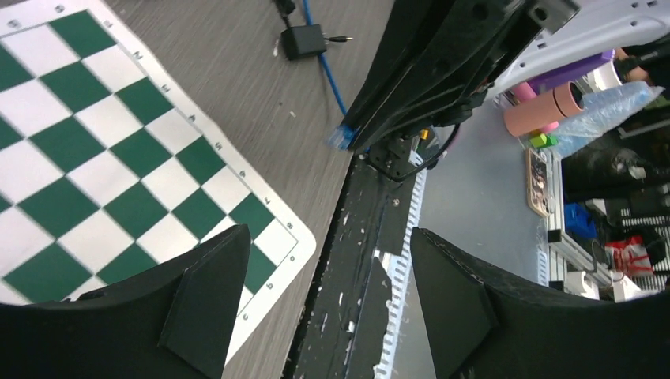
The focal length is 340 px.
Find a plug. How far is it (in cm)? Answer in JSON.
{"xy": [303, 43], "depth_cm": 42.6}
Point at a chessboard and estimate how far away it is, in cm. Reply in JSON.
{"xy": [129, 181], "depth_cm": 29.1}
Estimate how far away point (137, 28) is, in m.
0.332
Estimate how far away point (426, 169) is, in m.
0.540
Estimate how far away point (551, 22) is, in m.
0.139
